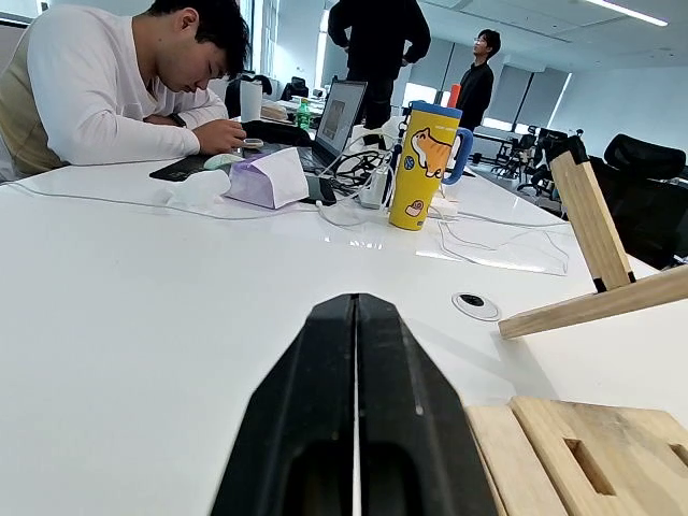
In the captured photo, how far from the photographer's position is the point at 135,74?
2.521 ft

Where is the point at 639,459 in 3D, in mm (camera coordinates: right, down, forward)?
(184, 114, 206)

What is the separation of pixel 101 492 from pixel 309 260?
0.996 feet

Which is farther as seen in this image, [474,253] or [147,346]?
[474,253]

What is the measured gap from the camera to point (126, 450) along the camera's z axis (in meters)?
0.178

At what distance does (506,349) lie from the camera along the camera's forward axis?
1.081 ft

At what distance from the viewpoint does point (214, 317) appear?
0.289m

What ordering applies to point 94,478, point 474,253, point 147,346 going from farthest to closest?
point 474,253, point 147,346, point 94,478

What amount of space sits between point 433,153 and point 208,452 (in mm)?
529

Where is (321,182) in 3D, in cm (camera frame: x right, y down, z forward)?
(-6.9, -23.5, 76.4)

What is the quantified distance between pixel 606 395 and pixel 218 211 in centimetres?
53.6

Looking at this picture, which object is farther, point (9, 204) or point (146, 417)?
point (9, 204)

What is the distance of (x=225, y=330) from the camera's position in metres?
0.277

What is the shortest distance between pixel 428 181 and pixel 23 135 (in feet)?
2.809

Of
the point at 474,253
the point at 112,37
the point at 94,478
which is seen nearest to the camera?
the point at 94,478

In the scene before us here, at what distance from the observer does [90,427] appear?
18.5 cm

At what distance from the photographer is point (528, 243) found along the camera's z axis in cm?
67.9

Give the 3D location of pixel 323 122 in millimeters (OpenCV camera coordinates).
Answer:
(-95, -540, 1099)

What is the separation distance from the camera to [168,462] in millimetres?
177

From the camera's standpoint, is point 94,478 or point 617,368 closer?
point 94,478

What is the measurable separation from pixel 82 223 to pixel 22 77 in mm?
542

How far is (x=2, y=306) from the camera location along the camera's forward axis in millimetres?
252

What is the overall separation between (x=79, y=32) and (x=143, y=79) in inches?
8.39
